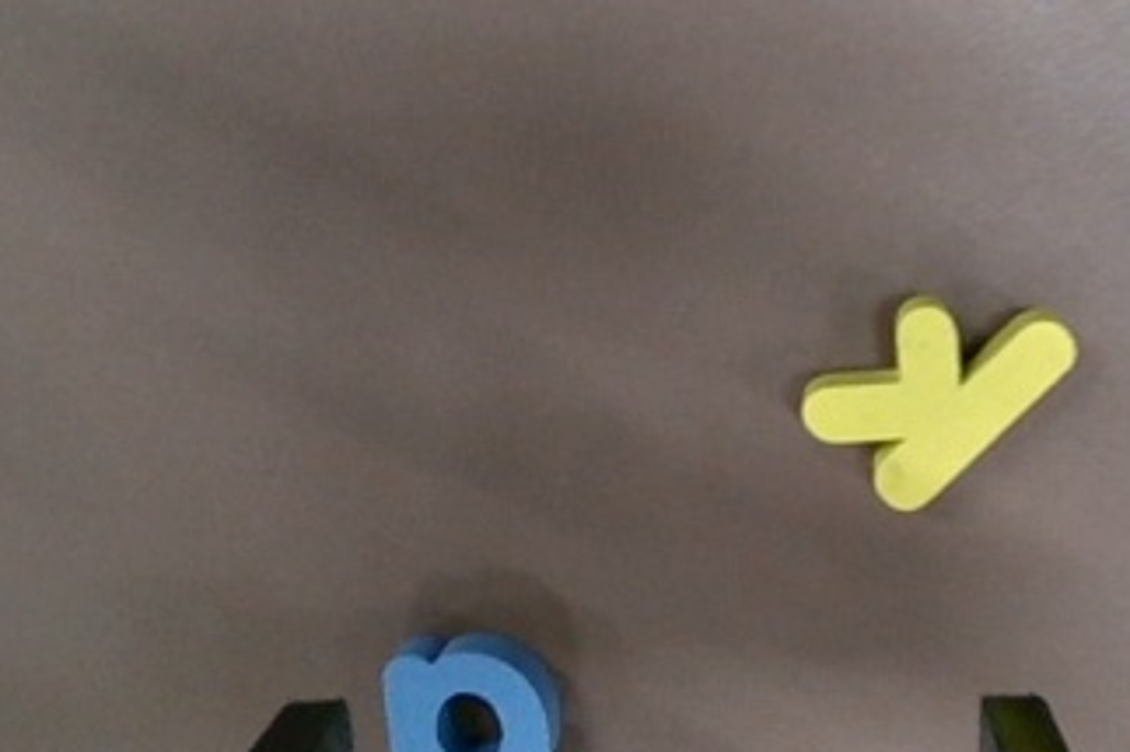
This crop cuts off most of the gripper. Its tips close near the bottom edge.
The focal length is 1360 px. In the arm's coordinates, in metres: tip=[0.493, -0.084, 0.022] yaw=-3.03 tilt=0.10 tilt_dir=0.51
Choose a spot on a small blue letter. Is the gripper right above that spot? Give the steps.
Small blue letter: at (477, 739)
Where the gripper would land: (697, 636)
Error right in the picture: about -0.033 m
Error up in the picture: about -0.016 m
Picture right, in the arm's axes = (cos(yaw), sin(yaw)) = (cos(-3.03), sin(-3.03)) = (-0.994, -0.111)
Picture up, in the arm's axes = (-sin(yaw), cos(yaw)) = (0.111, -0.994)
Move = error right * picture right + error up * picture up = -0.033 * (-0.994, -0.111) + (-0.016) * (0.111, -0.994) = (0.031, 0.020) m
Target = tip + move = (0.493, -0.084) + (0.031, 0.020) = (0.524, -0.064) m
Length of the move = sqrt(0.031^2 + 0.020^2) = 0.037 m
Lined up (within 0.02 m)? 0.037 >= 0.02, so no
